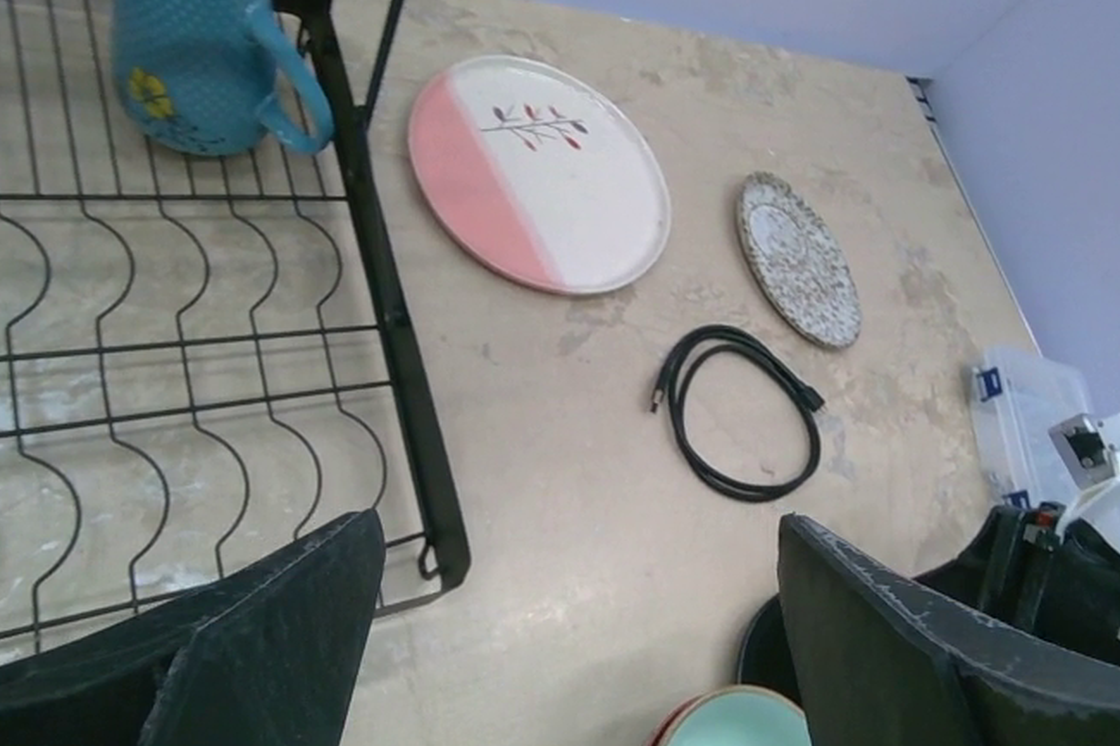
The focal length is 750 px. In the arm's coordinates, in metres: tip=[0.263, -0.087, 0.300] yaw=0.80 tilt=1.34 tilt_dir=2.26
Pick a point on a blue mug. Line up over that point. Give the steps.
Blue mug: at (200, 45)
Going straight down, the gripper lands at: (353, 683)
Gap right in the image ≈ -0.135 m
Gap up in the image ≈ 0.281 m
Image right, in the arm's axes = (cos(yaw), sin(yaw)) = (cos(0.80), sin(0.80)) = (0.697, 0.717)
Image up, in the arm's axes = (-sin(yaw), cos(yaw)) = (-0.717, 0.697)
Move = gap right × image right + gap up × image up = -0.135 × (0.697, 0.717) + 0.281 × (-0.717, 0.697) = (-0.296, 0.099) m
Target = tip + move = (0.263, -0.087) + (-0.296, 0.099) = (-0.033, 0.012) m
Length of the move = √((-0.296)² + 0.099²) = 0.312 m
Lined up before the move (within 0.02 m)? 0.312 ≥ 0.02, so no
